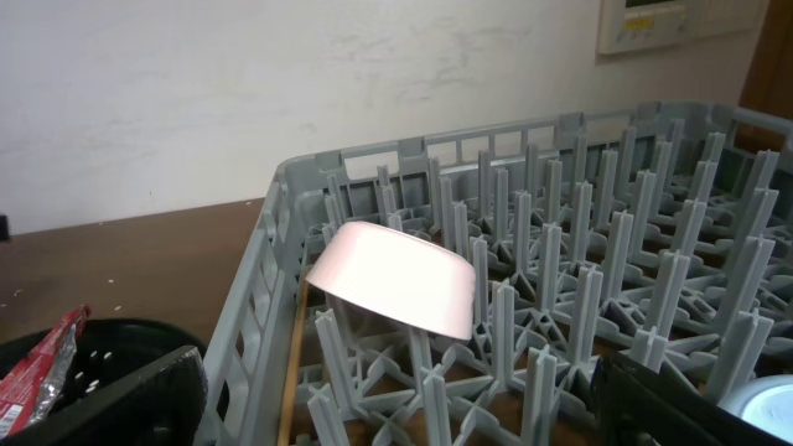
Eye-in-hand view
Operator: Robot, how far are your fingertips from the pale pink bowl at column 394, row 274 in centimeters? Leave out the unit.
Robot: 14.0
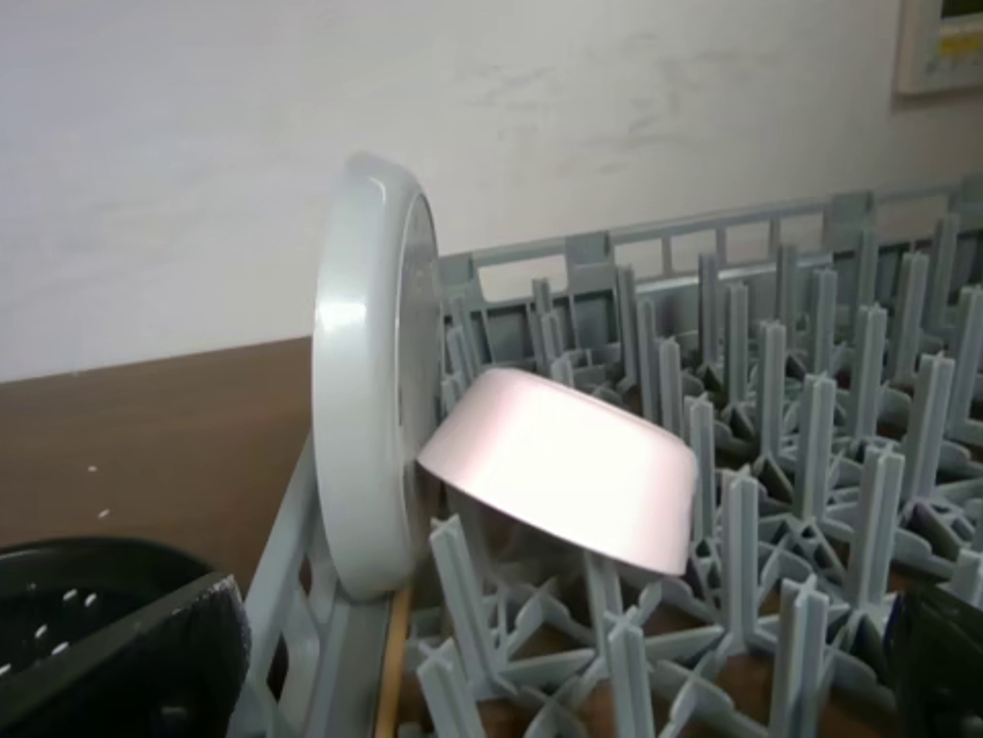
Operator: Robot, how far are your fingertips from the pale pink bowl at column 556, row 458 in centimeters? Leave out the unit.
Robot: 14.0
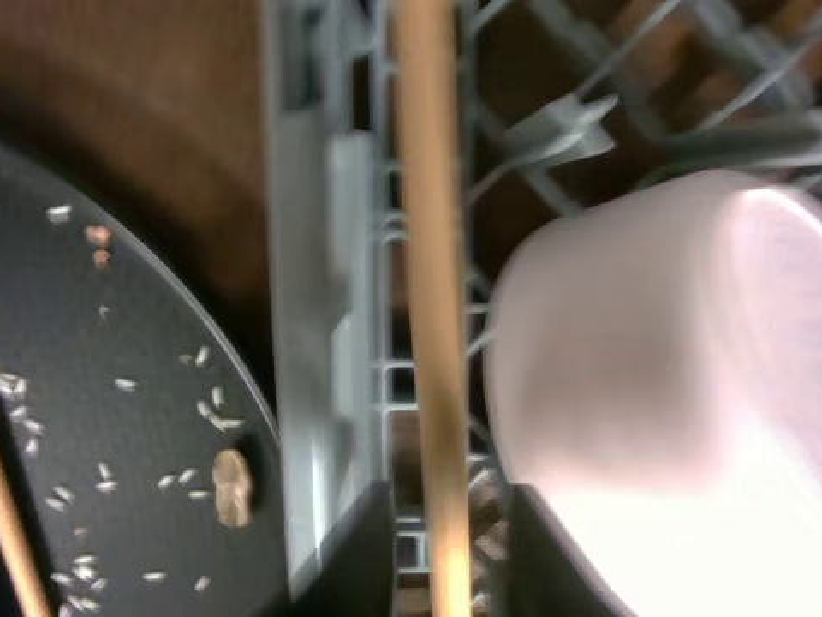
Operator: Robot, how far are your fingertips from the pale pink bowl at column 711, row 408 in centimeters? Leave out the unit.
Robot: 5.2
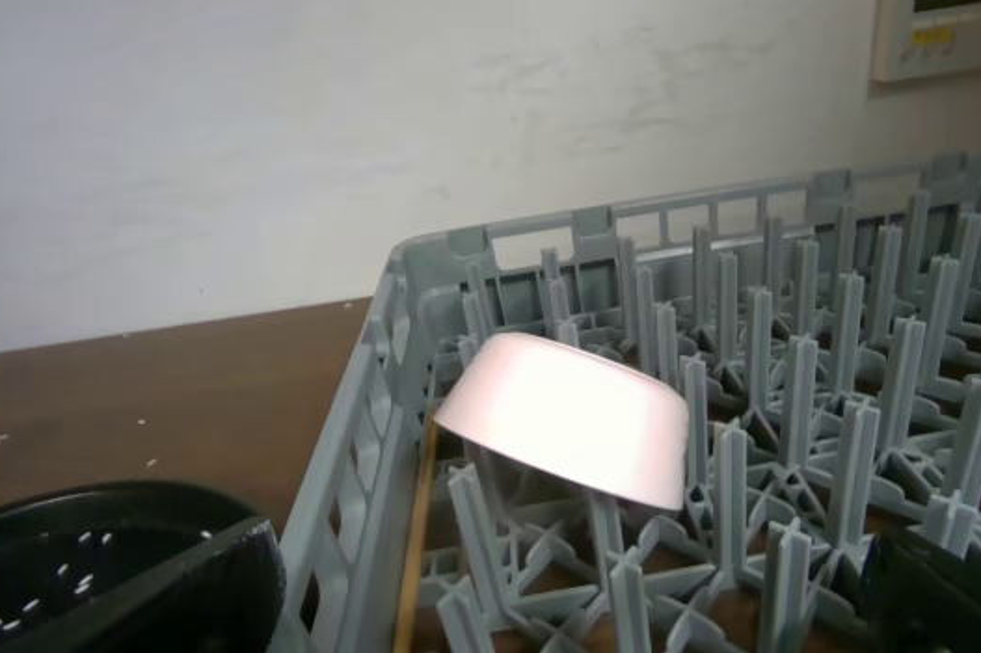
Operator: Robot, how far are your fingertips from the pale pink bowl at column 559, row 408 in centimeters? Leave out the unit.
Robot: 14.1
